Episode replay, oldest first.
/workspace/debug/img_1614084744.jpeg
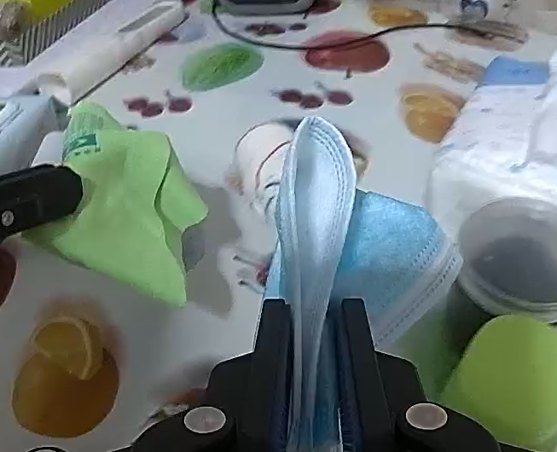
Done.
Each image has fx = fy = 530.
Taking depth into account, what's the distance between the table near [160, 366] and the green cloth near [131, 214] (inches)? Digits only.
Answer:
3.6
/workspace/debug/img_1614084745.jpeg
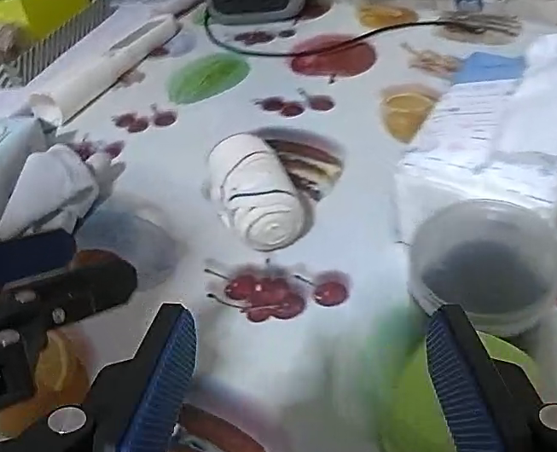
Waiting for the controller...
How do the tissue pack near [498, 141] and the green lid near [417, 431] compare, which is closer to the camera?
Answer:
green lid
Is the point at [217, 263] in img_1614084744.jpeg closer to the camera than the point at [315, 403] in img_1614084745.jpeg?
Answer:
no
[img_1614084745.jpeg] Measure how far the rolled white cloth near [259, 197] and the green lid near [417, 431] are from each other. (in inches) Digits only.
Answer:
6.3
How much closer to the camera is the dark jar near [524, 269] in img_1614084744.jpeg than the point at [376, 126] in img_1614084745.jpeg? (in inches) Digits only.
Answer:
7.2
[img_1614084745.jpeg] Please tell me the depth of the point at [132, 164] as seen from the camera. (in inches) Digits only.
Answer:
16.2
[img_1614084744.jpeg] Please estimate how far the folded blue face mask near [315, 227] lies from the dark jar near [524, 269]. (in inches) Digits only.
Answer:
4.9
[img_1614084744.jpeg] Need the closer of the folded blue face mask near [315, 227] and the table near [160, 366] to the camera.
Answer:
folded blue face mask
